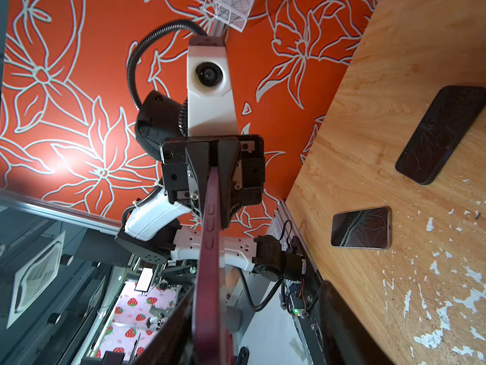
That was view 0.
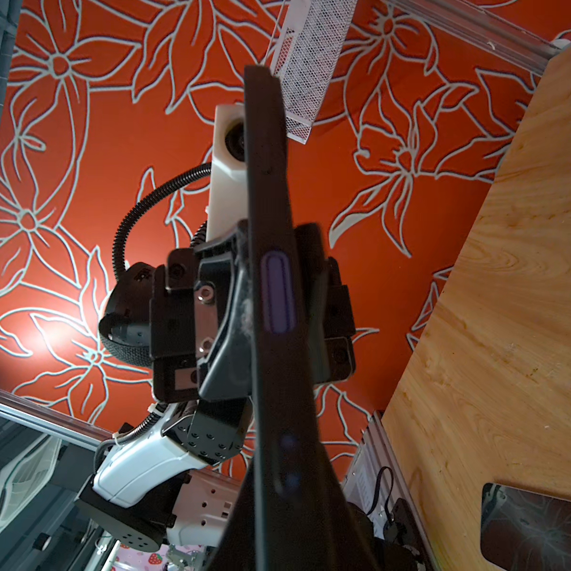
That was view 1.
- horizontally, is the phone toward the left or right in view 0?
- Right
